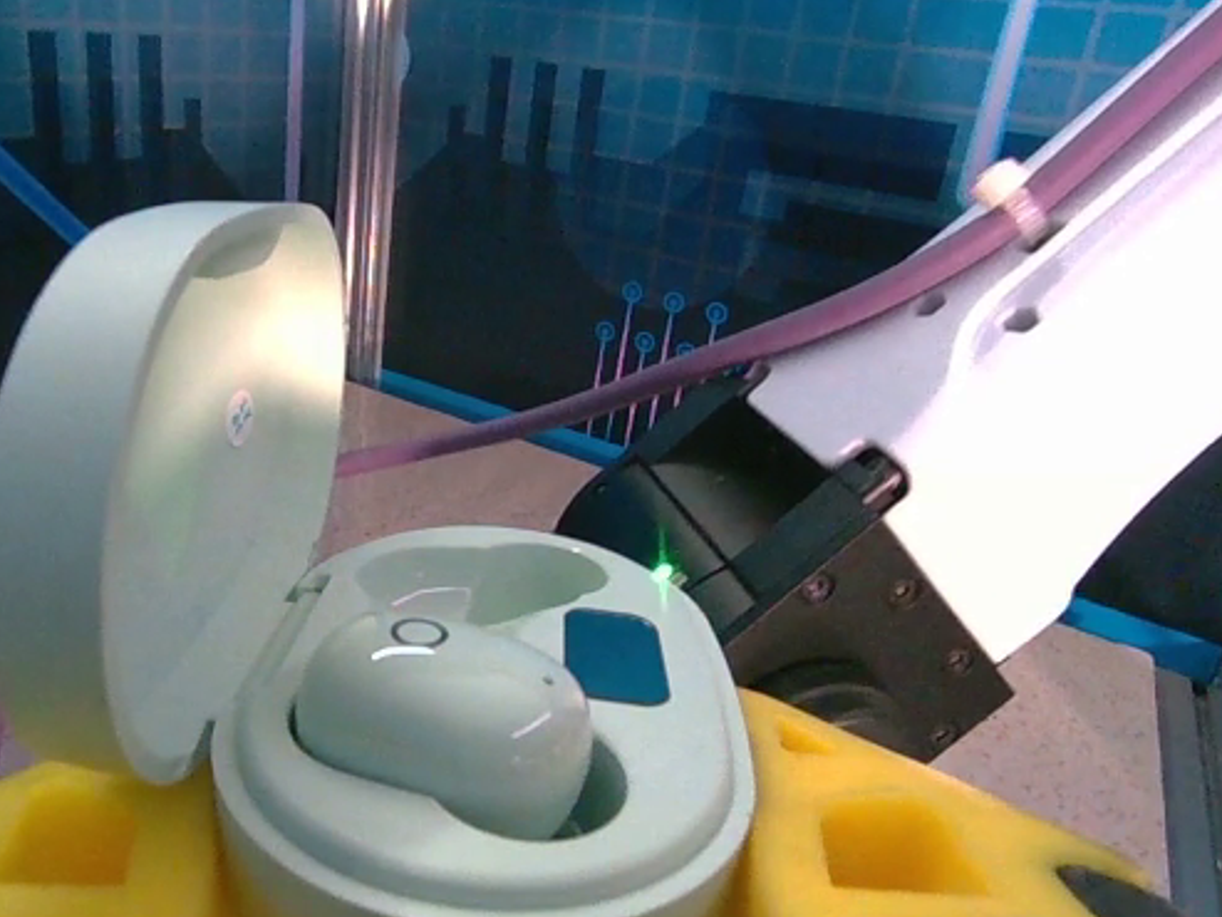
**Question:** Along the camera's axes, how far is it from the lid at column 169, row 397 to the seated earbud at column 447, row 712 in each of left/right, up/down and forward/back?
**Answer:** right 2.0 cm, then down 2.0 cm, then back 0.7 cm

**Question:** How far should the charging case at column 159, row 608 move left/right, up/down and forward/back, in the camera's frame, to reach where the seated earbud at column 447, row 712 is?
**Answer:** right 2.0 cm, then down 0.6 cm, then back 0.4 cm

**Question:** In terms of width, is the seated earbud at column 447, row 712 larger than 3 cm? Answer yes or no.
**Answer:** no

